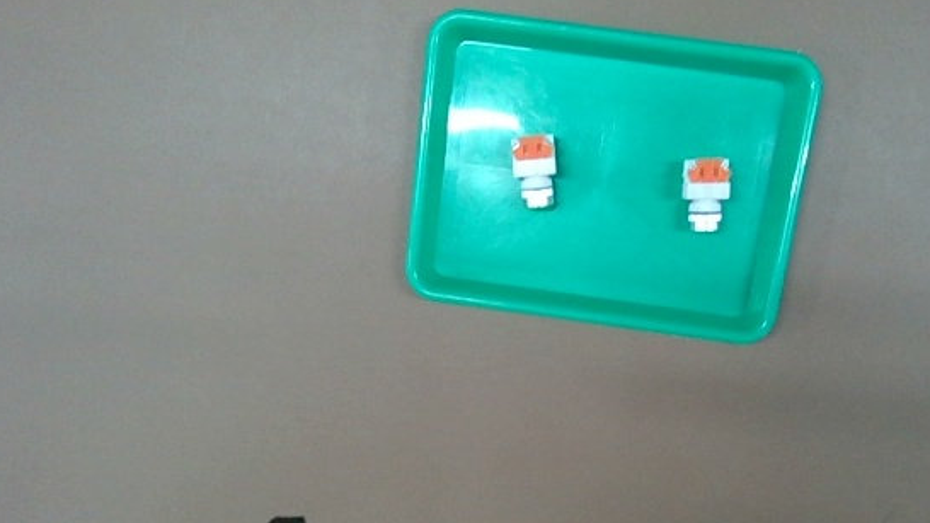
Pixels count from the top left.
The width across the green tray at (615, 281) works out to 13.3 inches.
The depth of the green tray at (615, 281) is 24.4 inches.
